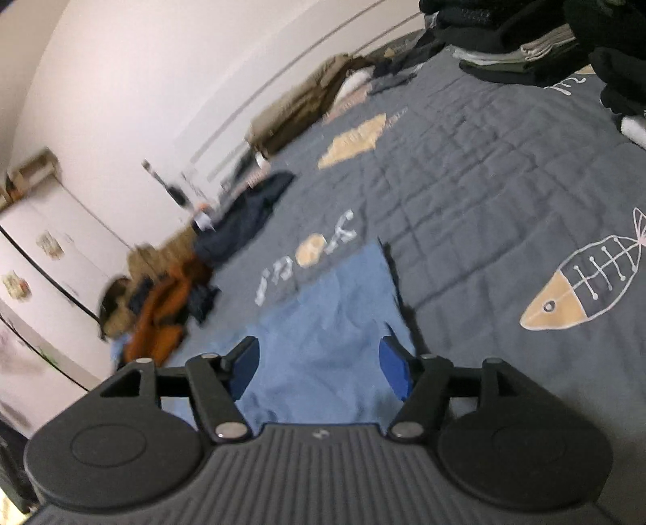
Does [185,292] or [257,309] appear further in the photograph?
[185,292]

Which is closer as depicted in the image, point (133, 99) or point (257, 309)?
point (257, 309)

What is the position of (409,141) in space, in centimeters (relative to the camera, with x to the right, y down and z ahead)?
(15.4, -22.5, 47.1)

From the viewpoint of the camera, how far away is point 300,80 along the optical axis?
1.345m

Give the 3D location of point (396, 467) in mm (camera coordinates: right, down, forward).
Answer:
(14, 36, 45)

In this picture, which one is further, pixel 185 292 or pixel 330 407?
pixel 185 292

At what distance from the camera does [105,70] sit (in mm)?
1271

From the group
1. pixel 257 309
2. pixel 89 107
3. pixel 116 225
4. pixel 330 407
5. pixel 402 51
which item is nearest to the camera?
pixel 330 407

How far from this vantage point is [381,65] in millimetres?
1059

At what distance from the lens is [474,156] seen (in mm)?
311

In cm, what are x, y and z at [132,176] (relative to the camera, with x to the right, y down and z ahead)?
(-139.8, -70.7, 183.2)

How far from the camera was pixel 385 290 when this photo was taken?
0.920 ft

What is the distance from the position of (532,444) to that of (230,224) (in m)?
0.875

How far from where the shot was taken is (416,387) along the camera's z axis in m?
0.075

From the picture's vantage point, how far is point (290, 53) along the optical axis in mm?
1256

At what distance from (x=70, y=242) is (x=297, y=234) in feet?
7.520

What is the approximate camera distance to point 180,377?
0.271ft

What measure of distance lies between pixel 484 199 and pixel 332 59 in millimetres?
1286

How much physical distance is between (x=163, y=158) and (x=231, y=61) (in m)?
0.824

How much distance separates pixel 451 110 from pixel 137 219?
238.1 centimetres

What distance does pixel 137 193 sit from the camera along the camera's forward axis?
192.6 cm

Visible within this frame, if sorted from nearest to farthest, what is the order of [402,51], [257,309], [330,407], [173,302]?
[330,407] → [257,309] → [173,302] → [402,51]

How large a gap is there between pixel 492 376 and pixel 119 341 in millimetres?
1277
